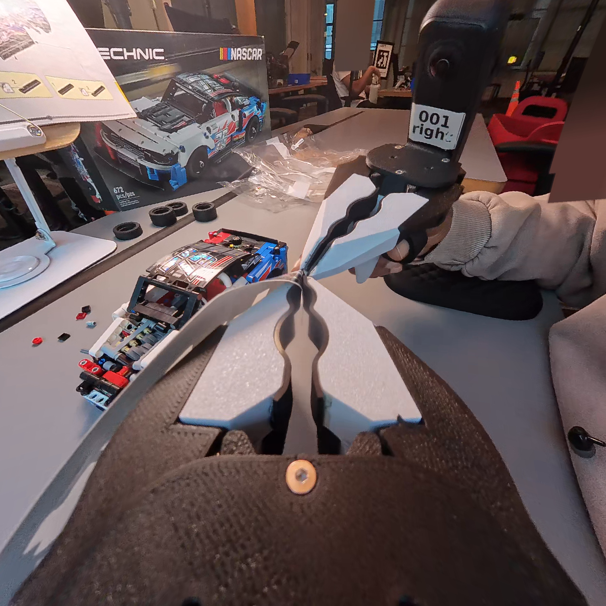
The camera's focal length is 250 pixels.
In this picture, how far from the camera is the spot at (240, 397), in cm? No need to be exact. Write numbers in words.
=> Seven centimetres.
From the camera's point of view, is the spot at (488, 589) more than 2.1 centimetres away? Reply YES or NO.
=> YES.
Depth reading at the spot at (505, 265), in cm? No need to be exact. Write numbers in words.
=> Twenty-nine centimetres.
